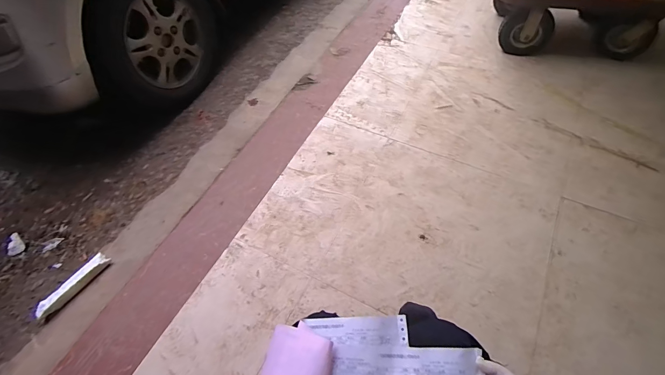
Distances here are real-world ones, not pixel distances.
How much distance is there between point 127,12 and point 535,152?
164.4 cm

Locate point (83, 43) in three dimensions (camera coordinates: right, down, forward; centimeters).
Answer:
(-86.3, -49.6, 117.6)

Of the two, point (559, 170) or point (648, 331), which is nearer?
point (648, 331)

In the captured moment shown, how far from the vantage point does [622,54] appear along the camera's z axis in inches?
59.47

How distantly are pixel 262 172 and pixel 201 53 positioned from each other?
0.806 metres

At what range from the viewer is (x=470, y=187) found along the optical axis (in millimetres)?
1169

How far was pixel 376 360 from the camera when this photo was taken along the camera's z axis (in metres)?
0.474

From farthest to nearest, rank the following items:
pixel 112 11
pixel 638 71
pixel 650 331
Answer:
pixel 638 71
pixel 112 11
pixel 650 331

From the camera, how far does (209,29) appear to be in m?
1.666

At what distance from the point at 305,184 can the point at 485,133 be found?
72.5cm

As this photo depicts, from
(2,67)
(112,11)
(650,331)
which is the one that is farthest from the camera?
(112,11)

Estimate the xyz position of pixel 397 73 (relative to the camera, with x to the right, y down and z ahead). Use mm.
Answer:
(301, -531, 1578)

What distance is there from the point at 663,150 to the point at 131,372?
1857 mm

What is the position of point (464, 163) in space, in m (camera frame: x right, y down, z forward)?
(0.485, -0.088, 1.248)

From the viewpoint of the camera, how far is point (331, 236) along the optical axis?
1.097 m

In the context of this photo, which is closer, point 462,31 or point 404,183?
point 404,183

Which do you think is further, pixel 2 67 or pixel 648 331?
pixel 2 67

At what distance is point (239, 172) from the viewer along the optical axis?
4.174 ft

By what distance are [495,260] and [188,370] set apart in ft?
3.017

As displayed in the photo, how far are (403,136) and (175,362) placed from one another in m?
1.048

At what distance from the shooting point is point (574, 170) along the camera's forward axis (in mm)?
1228

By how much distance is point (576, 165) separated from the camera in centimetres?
123.8

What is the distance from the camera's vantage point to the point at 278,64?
1741mm
